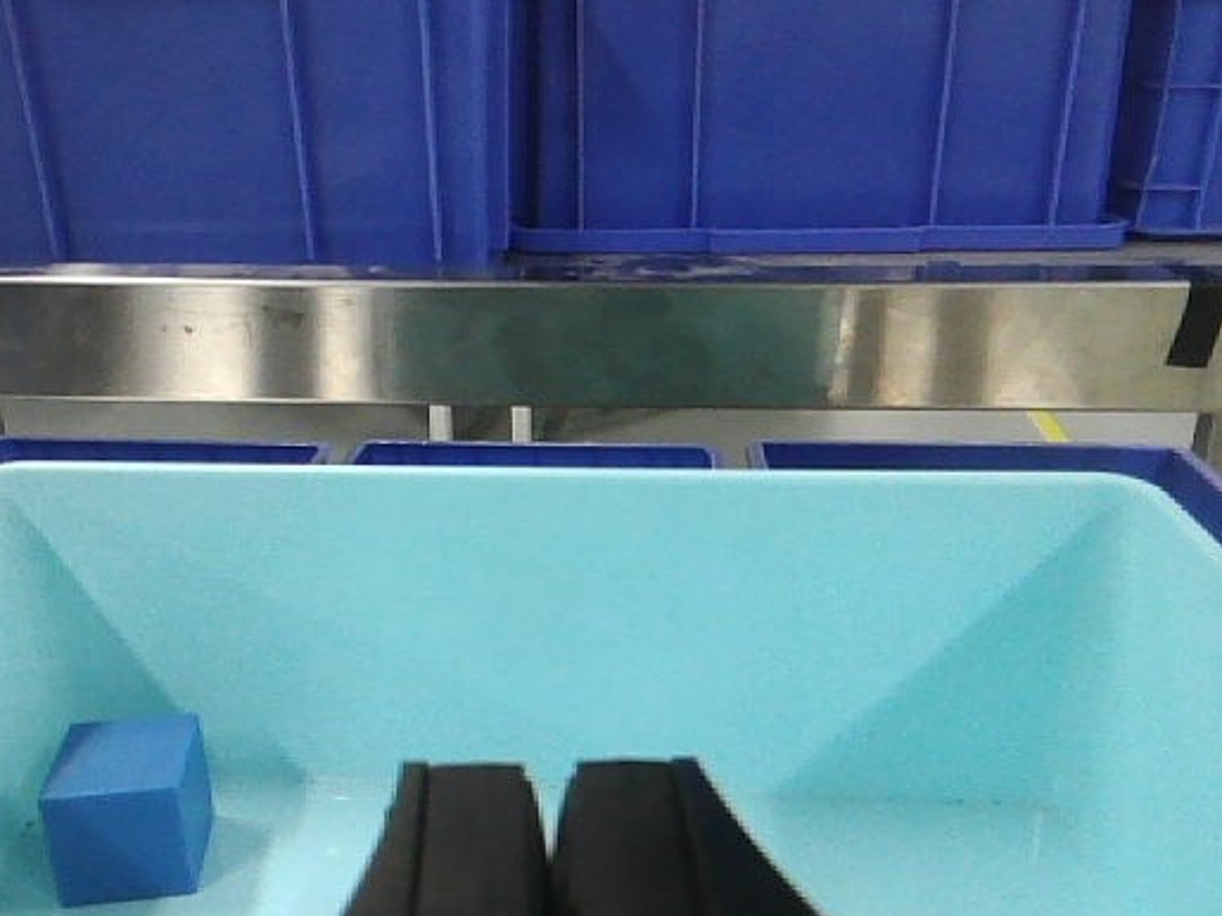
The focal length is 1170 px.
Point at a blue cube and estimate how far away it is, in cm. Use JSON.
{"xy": [126, 798], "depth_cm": 30.0}
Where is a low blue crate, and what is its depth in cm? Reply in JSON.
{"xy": [713, 119], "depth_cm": 66.7}
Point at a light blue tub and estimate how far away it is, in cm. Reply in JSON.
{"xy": [997, 708], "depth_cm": 33.4}
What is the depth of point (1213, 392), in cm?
52.1
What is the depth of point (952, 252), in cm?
66.6
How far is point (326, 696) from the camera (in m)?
0.352
